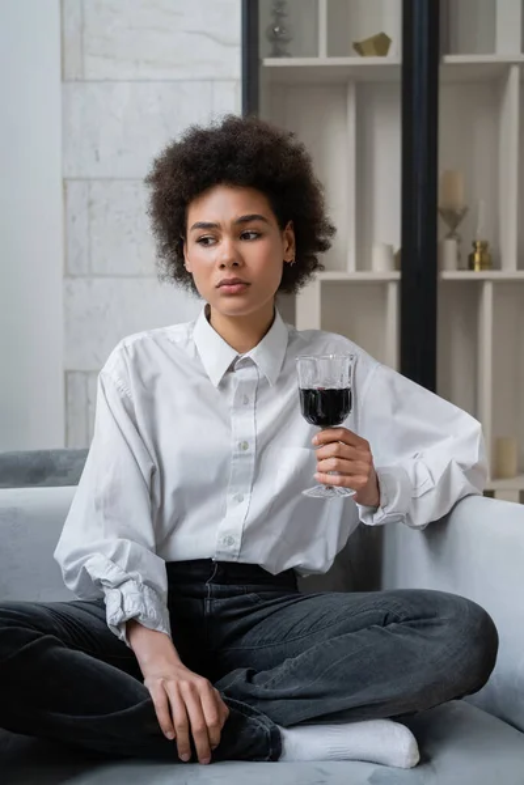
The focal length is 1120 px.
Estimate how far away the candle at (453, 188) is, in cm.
307.0
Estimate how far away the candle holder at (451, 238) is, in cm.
308.2
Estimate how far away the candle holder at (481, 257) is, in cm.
310.5
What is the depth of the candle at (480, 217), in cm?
312.1
